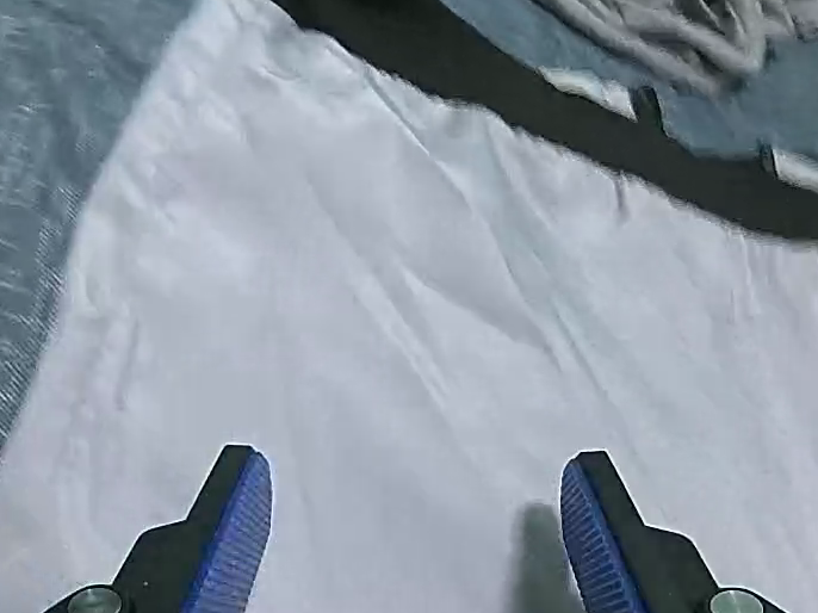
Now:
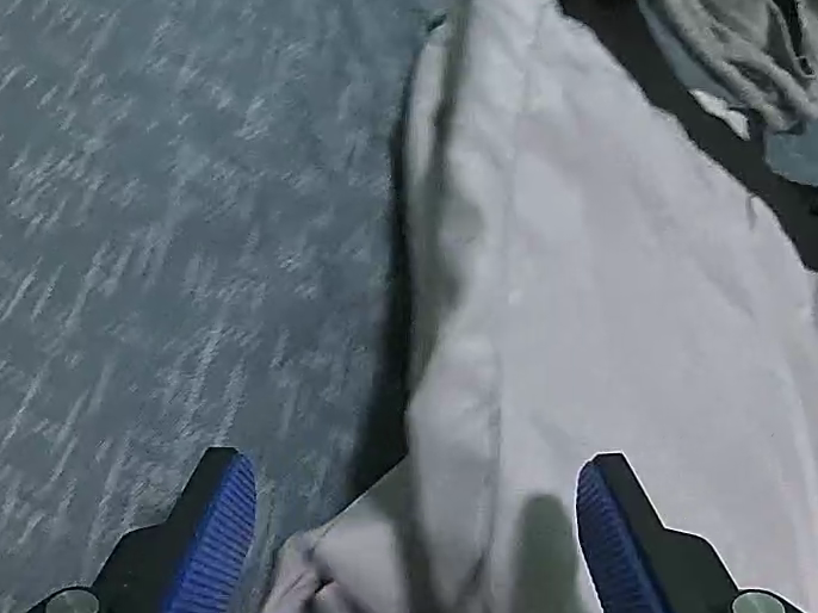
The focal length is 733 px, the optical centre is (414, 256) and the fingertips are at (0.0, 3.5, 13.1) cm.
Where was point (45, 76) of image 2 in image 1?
out of view
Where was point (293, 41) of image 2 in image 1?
out of view
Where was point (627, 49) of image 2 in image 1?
[424, 57]
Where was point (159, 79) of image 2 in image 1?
out of view
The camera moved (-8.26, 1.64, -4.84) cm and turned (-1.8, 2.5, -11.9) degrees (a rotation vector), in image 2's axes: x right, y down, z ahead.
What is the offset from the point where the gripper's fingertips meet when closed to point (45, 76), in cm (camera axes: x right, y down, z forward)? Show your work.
In image 1: out of view, so can't triangulate
Depth ~ 16.1 cm
Right of the camera ~ -9.1 cm
Down from the camera ~ -4.4 cm
From the fingertips = (right, down, depth) - fingertips = (-9.1, -4.4, 16.1) - (0.0, 3.5, 13.1) = (-9.1, -7.9, 3.0) cm
Is that point where the fingertips would close? no
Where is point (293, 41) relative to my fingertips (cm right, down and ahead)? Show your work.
In image 1: out of view, so can't triangulate
Depth ~ 22.4 cm
Right of the camera ~ -3.8 cm
Down from the camera ~ -6.8 cm
From the fingertips = (right, down, depth) - fingertips = (-3.8, -6.8, 22.4) - (0.0, 3.5, 13.1) = (-3.8, -10.3, 9.3) cm
Is that point where the fingertips would close? no
